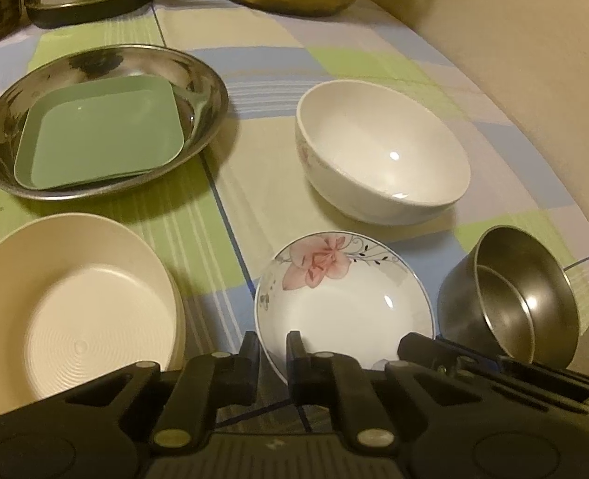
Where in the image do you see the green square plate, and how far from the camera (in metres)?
(100, 133), 0.241 metres

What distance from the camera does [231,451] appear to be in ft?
0.177

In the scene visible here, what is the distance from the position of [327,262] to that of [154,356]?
11.1cm

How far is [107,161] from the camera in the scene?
8.92 inches

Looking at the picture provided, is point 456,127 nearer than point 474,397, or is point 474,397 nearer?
point 474,397

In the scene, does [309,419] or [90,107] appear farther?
[90,107]

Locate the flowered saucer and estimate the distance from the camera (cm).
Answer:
(344, 296), 20.1 cm

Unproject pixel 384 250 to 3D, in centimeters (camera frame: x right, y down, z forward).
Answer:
(5.4, 0.6, 20.3)

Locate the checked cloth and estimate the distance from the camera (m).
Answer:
(400,54), 0.464 m

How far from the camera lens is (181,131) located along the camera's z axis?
254 millimetres

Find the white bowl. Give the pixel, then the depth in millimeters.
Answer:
(381,147), 254 millimeters

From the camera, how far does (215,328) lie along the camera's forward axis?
0.611 feet

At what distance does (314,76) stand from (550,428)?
378mm

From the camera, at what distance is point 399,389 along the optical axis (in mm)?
80

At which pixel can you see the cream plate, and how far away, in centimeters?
(68, 307), 16.7 centimeters

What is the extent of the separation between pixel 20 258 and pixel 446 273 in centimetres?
27.8

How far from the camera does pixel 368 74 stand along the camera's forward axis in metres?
0.392

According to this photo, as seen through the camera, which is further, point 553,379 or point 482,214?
point 482,214

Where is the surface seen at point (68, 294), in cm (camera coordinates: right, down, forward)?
(-13.3, 3.1, 17.1)

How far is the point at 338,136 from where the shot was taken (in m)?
0.246

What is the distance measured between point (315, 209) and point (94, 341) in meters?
0.170

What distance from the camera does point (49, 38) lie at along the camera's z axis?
32.7 centimetres
